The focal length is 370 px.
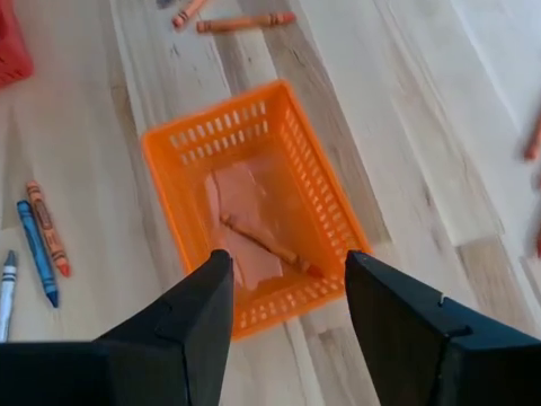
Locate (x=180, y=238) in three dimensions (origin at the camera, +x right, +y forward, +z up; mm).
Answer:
(-58, 235, -23)

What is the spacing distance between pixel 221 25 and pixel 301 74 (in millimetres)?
90

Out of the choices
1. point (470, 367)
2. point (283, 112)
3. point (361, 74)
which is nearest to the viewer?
point (470, 367)

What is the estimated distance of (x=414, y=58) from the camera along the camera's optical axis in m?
0.330

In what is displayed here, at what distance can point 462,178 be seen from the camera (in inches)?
11.86

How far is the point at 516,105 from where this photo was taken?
0.317 metres

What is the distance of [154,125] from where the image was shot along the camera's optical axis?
316 mm

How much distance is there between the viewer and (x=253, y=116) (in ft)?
0.913

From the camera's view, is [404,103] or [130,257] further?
[404,103]

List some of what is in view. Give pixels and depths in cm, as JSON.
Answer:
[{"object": "orange basket", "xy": [179, 152], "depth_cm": 27.8}, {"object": "wooden table", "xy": [423, 124], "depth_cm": 31.3}]

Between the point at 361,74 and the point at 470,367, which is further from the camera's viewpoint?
the point at 361,74

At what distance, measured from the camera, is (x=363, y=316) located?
9.2cm

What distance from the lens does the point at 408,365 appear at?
0.071 metres

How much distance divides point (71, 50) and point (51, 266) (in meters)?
0.201

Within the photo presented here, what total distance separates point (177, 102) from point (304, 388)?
0.834 feet

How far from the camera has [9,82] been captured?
322mm

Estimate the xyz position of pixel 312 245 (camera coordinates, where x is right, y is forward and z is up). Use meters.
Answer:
(0.033, 0.286, -0.033)

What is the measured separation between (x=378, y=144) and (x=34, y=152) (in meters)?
0.296
